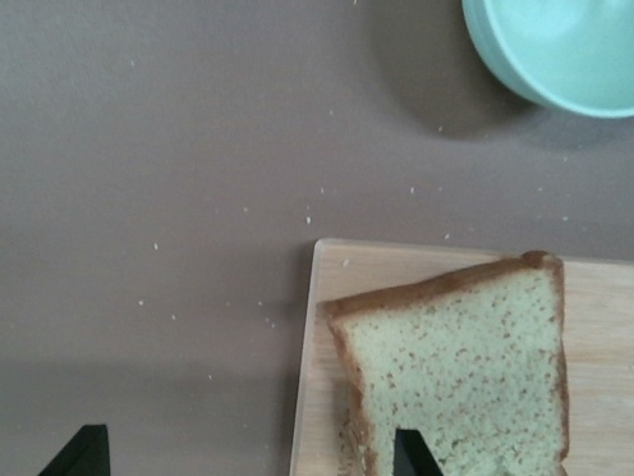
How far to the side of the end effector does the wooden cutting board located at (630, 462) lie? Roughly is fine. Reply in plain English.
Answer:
The side offset from the fingertips to the wooden cutting board works out to 209 millimetres to the right.
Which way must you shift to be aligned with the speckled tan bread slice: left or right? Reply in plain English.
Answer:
The lateral correction needed for the speckled tan bread slice is to the right.
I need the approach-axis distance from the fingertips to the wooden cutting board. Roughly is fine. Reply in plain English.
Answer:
Measured along the approach axis, the fingertips are short of the wooden cutting board by 109 millimetres.
